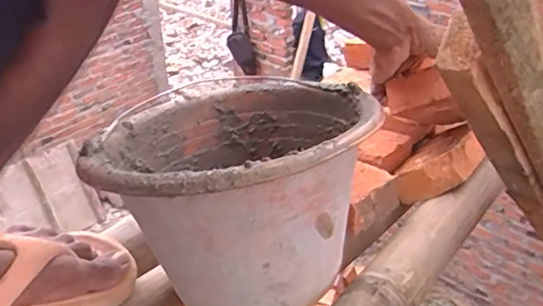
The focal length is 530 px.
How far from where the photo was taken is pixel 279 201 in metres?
0.394

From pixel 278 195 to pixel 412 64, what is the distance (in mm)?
319

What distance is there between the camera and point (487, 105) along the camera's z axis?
422mm

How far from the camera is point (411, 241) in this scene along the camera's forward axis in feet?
1.814

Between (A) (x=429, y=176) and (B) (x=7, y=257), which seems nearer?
(B) (x=7, y=257)

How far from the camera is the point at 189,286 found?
465 millimetres

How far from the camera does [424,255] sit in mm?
538

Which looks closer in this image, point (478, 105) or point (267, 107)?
point (478, 105)

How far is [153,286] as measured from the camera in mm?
538

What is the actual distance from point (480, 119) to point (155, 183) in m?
0.270

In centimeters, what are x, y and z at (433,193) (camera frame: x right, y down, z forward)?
(19.6, 4.8, 62.5)

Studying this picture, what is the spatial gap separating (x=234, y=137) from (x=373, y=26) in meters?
0.192

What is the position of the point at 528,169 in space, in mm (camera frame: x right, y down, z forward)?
(259, 17, 512)

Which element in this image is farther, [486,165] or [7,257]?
[486,165]

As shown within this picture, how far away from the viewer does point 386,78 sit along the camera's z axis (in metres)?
0.599

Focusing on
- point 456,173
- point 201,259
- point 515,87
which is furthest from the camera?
point 456,173

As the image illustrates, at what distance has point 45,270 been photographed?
0.467 m

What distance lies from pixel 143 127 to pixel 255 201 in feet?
0.642

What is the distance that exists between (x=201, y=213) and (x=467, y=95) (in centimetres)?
22.7

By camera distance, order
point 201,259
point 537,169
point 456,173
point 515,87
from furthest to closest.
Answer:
point 456,173, point 537,169, point 201,259, point 515,87

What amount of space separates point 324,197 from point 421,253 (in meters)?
0.178

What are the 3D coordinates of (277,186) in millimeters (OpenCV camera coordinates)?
(5, 24, 385)

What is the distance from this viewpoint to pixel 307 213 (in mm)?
416
